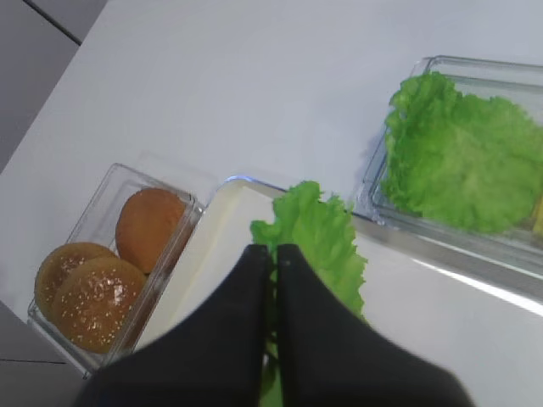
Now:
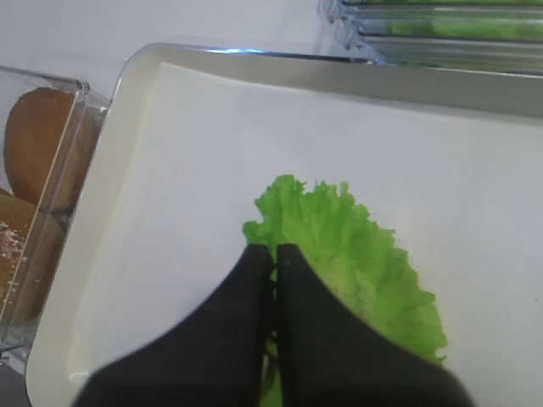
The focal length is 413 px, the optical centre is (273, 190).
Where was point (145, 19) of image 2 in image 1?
[232, 149]
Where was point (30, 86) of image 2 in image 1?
[147, 184]
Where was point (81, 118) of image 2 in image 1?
[187, 217]
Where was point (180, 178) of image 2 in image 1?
hidden
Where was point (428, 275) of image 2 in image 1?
hidden
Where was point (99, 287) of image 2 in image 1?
hidden
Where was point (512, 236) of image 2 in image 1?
[457, 347]
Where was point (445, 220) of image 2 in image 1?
[419, 330]
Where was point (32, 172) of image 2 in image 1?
[140, 245]
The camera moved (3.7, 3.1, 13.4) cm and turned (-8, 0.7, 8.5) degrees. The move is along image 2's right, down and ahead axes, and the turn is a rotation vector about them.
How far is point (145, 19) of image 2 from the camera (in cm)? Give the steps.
Match in image 1: (232, 149)
Lens distortion: small
Without the rotation = (232, 149) rotated by (8, -0.7, -8.5) degrees = (216, 97)
Disparity in y = 97 − 19 = 78 px
Pixels from centre = 97 − 190 = -93 px
Depth = (focal length × move down − pixels from centre × move ahead) ÷ disparity = (413 × 3.1 − (-93) × 13.4) ÷ 78 = (1280.3 − (-1246.2)) ÷ 78 = 2526.5 ÷ 78 = 32.4 cm
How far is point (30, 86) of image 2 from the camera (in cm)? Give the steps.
Match in image 1: (147, 184)
Lens distortion: small
Without the rotation = (147, 184) rotated by (8, -0.7, -8.5) degrees = (137, 145)
Disparity in x = 137 − 30 = 107 px
Pixels from centre = 137 − 273 = -136 px
Depth = (focal length × move right − pixels from centre × move ahead) ÷ disparity = (413 × 3.7 − (-136) × 13.4) ÷ 107 = (1528.1 − (-1822.4)) ÷ 107 = 3350.5 ÷ 107 = 31.3 cm
